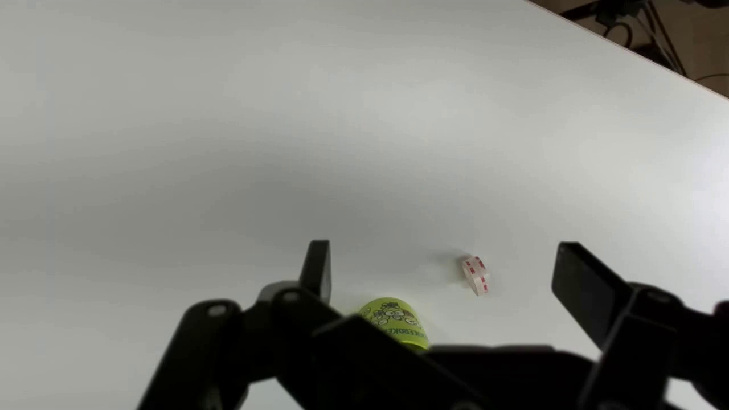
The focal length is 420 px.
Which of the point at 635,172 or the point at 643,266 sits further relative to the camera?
the point at 643,266

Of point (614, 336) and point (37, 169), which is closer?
point (614, 336)

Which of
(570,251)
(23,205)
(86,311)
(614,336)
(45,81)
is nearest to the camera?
(614,336)

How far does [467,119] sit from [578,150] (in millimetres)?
141

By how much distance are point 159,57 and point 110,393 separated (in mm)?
398

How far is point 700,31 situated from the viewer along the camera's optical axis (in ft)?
4.653

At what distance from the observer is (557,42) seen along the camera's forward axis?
0.449m

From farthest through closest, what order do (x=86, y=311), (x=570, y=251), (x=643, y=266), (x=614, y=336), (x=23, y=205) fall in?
(x=643, y=266) > (x=86, y=311) > (x=23, y=205) > (x=570, y=251) > (x=614, y=336)

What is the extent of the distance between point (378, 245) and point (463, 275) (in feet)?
0.378

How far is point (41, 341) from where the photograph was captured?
1.563 feet

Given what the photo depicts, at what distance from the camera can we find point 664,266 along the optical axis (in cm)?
54.3

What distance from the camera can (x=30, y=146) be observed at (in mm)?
421

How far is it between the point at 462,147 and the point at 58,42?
419mm

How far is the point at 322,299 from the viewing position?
12.9 centimetres

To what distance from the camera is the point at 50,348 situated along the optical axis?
48.0 centimetres

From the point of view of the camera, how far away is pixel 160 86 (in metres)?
0.419

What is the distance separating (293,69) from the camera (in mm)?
428

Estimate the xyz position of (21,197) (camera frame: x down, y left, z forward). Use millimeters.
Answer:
(-10, 357, 433)

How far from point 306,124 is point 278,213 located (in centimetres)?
10.3

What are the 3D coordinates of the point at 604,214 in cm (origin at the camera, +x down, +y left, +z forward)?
(0.9, -29.2, 51.3)

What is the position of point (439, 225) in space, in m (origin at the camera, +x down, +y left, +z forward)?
(0.022, -0.087, 0.493)

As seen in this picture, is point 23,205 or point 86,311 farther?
point 86,311

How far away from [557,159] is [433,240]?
171 millimetres
